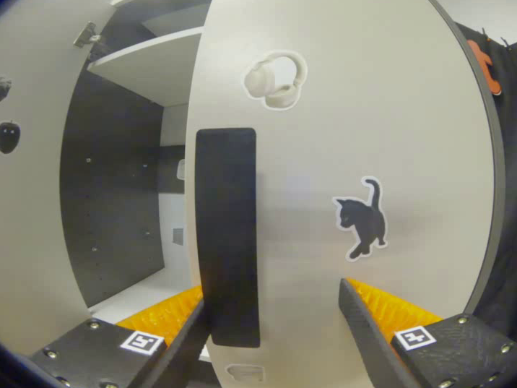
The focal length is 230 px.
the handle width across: 3.2 centimeters.
